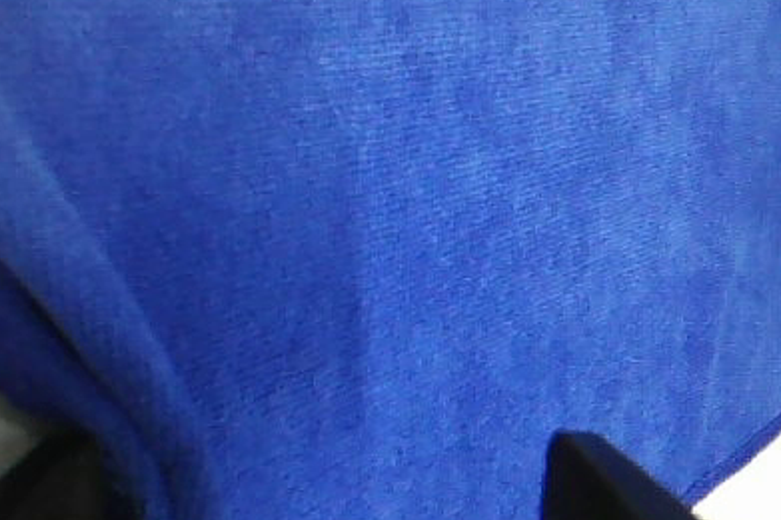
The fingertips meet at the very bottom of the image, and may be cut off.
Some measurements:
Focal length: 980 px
To get the tool pointing straight at the towel at (380, 111), which way do I go and by how much, in cm? Answer in a sentence. Answer: Slide 1.1 cm right and 3.7 cm up.
how far do I still have to push forward to be even with the towel at (380, 111)
[cm] Tell me briefly. Answer: Still 5.1 cm.
